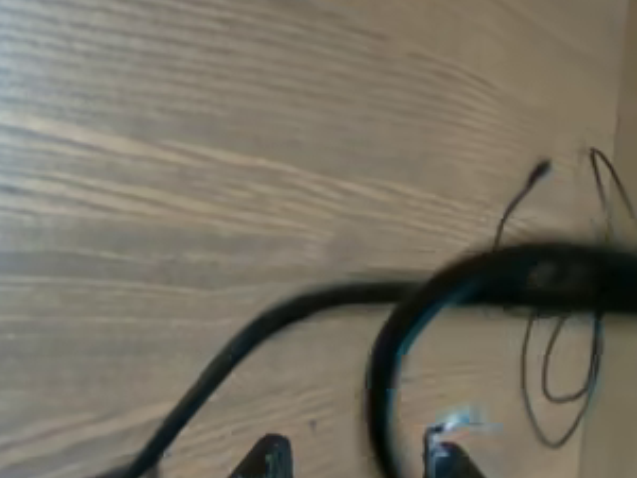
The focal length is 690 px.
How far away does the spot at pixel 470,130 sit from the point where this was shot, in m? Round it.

0.66 m

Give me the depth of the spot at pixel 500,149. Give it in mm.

706 mm

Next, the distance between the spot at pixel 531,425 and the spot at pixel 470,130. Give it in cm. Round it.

38 cm

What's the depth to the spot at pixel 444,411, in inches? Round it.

27 in

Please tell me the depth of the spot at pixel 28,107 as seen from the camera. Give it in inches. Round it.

15 in

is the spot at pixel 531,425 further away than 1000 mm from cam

no

